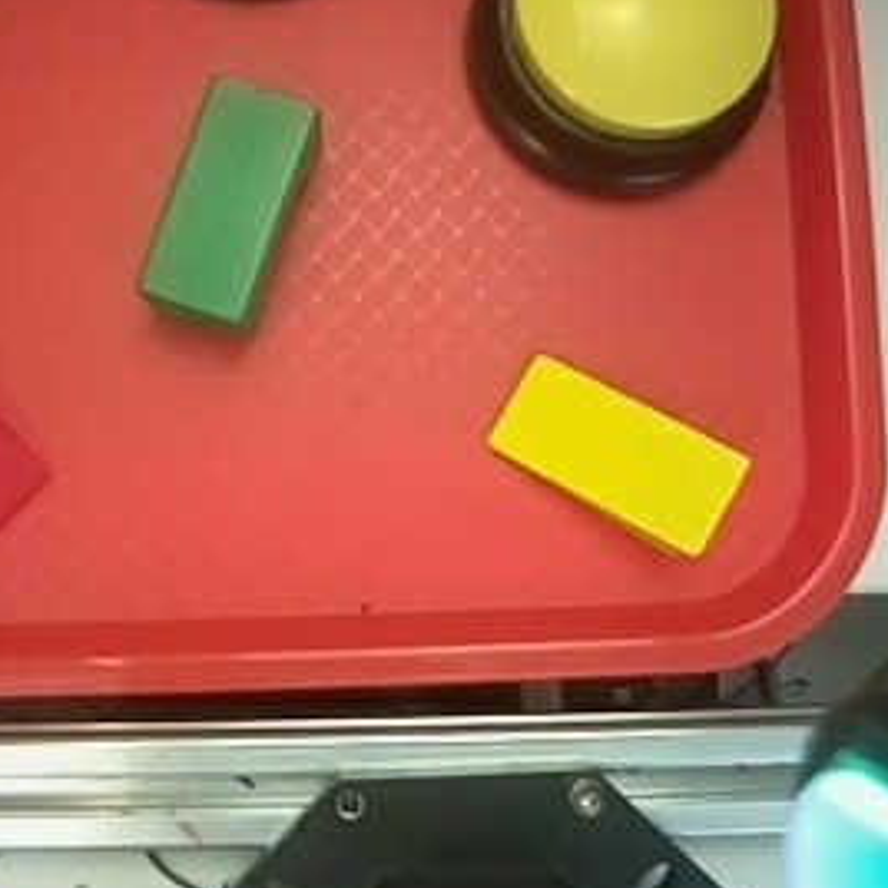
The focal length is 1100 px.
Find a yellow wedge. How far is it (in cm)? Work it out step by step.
Pixel: (621, 452)
Opposite edges: (510, 400), (724, 513)
Size in pixels = sqrt((724 - 510)^2 + (513 - 400)^2) = 242 px
True size: about 6.5 cm
Distance from the camera = focal length * true size / size in pixels = 1100 * 6.5 / 242 = 29.5 cm
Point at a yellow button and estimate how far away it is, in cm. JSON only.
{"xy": [627, 11], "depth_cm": 28.2}
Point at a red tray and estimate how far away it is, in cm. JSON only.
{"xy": [372, 564], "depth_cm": 30.6}
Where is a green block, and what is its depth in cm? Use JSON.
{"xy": [230, 207], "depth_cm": 28.3}
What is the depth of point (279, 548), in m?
0.305
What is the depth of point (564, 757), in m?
0.292
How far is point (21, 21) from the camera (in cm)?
31.0
